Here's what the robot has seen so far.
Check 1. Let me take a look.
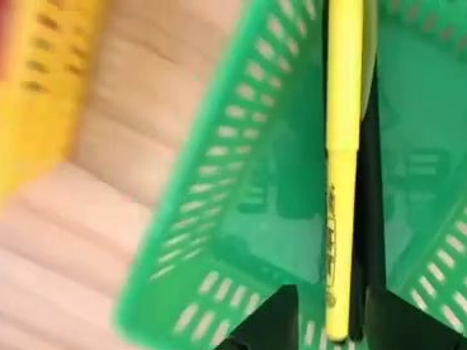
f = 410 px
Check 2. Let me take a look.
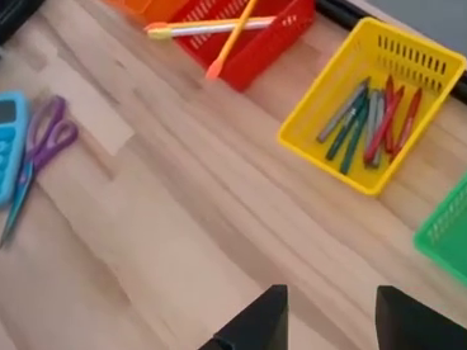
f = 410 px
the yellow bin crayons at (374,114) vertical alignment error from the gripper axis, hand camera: up by 2 centimeters
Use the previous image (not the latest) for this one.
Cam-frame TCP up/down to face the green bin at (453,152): up
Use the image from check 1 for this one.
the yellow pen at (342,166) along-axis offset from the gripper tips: 5 centimeters
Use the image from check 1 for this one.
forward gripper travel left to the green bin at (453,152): 7 centimeters
